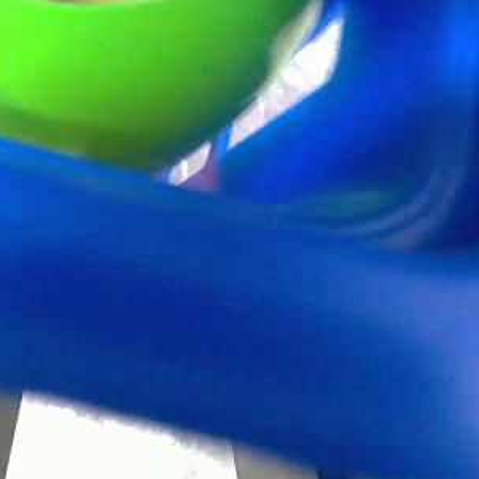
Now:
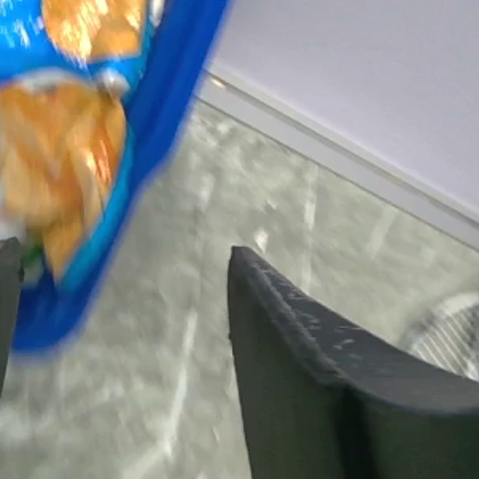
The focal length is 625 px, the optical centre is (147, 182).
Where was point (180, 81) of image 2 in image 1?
out of view
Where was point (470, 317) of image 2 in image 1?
out of view
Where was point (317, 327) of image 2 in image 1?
on the gripper
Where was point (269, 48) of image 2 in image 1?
out of view
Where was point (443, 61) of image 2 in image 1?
out of view
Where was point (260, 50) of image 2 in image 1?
out of view
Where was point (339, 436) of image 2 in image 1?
on the gripper
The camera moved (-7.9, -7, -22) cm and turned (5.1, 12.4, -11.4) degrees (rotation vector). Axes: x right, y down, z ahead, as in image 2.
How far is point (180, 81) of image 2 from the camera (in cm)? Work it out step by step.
In image 1: out of view, so can't triangulate
Depth by eye ≈ 27.2 cm
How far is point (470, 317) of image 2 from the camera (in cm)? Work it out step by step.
In image 1: out of view, so can't triangulate
Depth by eye ≈ 56.3 cm
